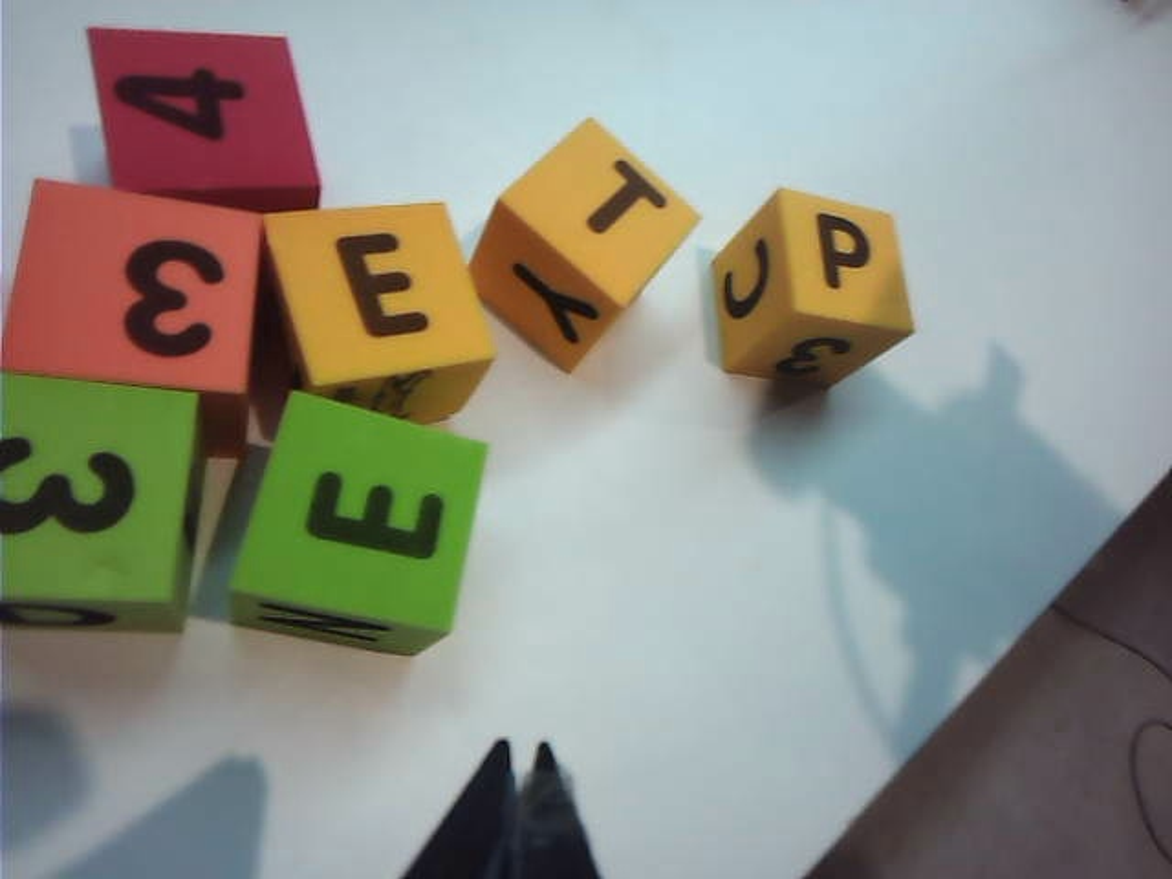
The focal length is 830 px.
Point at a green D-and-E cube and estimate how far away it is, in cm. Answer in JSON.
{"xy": [359, 526], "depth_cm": 20.0}
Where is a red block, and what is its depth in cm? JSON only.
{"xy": [202, 108], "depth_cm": 22.0}
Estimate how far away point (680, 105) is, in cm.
36.3
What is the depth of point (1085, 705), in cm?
136.7
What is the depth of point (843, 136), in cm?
39.8
